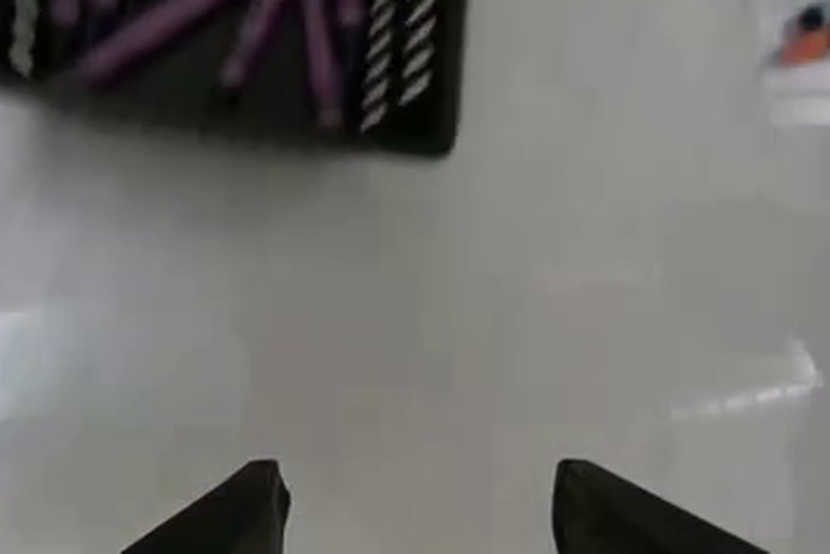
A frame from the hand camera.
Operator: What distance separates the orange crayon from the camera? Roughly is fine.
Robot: around 266 millimetres
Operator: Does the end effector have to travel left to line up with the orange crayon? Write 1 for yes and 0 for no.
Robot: 0
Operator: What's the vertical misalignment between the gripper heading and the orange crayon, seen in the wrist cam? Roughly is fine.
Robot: up: 71 millimetres
